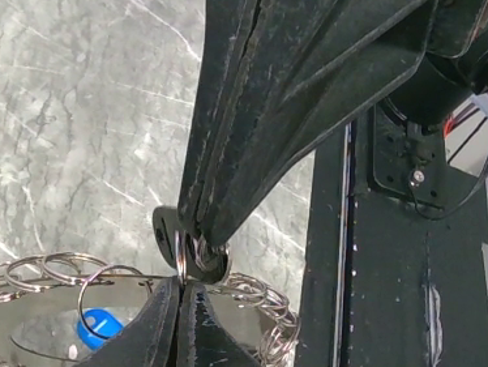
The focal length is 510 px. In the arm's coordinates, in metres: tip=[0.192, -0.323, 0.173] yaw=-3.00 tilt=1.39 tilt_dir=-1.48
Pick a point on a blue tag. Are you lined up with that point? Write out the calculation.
Blue tag: pixel (105, 325)
Spot straight below the gripper: (185, 292)
Error right in the picture: about -0.014 m
Error up in the picture: about 0.038 m, ignoring height (the point only appears below the landing spot because of the viewpoint)
Picture right, in the arm's axes = (cos(yaw), sin(yaw)) = (cos(-3.00), sin(-3.00)) = (-0.990, -0.141)
Picture up, in the arm's axes = (-sin(yaw), cos(yaw)) = (0.141, -0.990)
Move = error right * picture right + error up * picture up = -0.014 * (-0.990, -0.141) + 0.038 * (0.141, -0.990) = (0.019, -0.036) m
Target = tip + move = (0.192, -0.323) + (0.019, -0.036) = (0.211, -0.359) m
Distance to move = sqrt(0.019^2 + (-0.036)^2) = 0.041 m
Lined up (within 0.02 m)? 0.041 >= 0.02, so no
